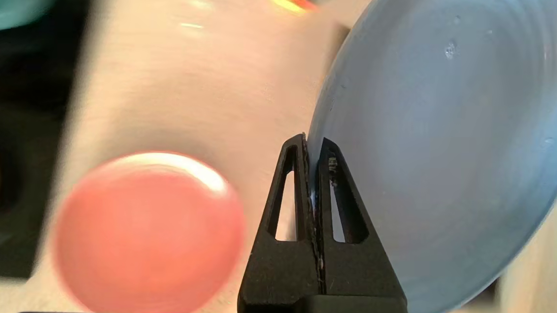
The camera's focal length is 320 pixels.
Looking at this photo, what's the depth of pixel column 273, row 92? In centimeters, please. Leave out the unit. 42.4
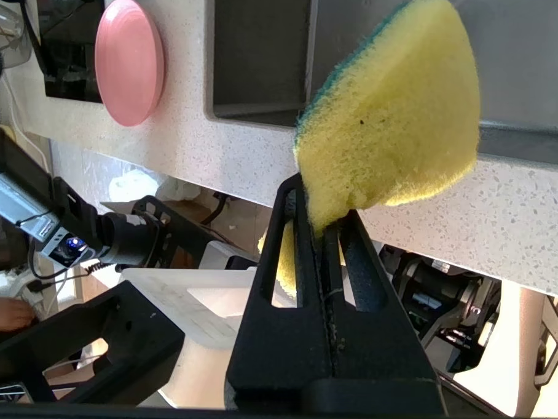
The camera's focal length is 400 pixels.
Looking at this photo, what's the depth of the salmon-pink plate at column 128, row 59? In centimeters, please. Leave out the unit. 64.9
